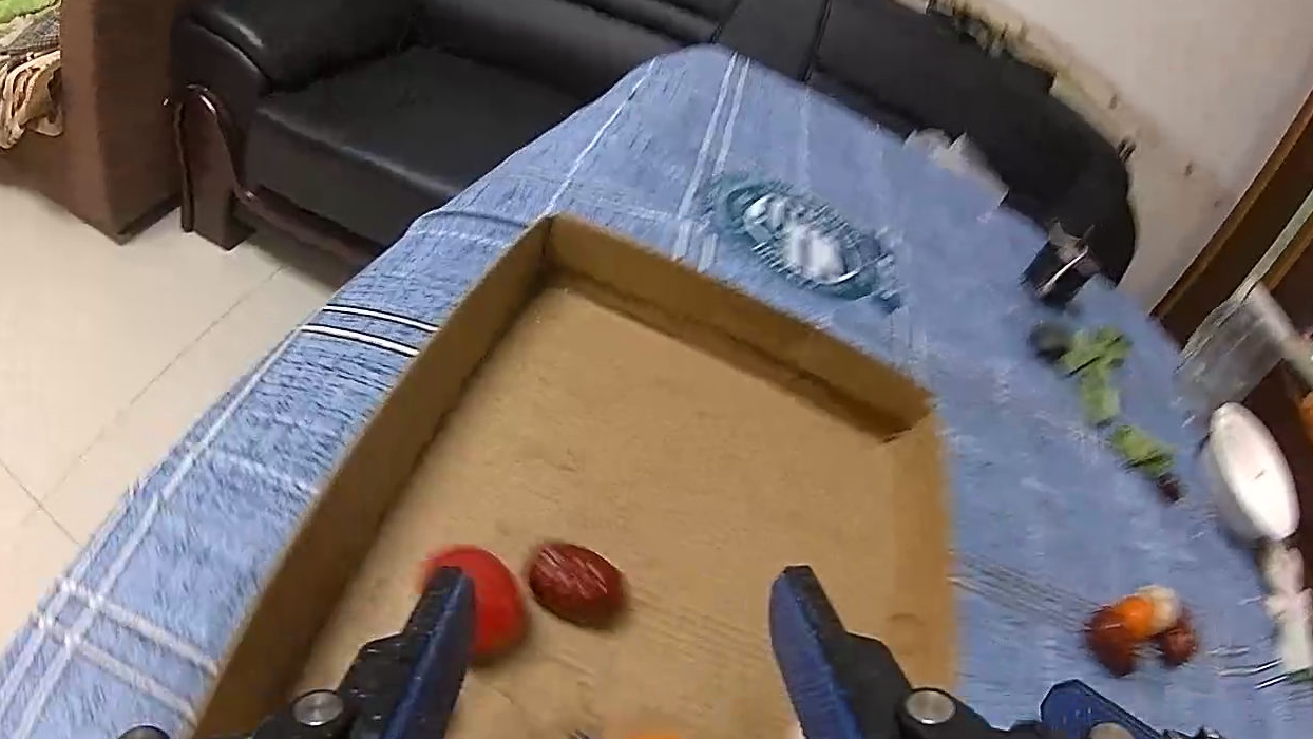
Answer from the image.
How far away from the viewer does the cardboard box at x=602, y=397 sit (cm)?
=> Approximately 26.4 cm.
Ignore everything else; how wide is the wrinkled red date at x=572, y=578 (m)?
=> I'd estimate 0.032 m.
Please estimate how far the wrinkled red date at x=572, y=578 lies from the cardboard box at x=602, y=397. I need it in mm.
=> Around 92 mm.
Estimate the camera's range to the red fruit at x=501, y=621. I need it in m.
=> Estimated at 0.173 m.
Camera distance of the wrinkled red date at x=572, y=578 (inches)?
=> About 7.5 in.
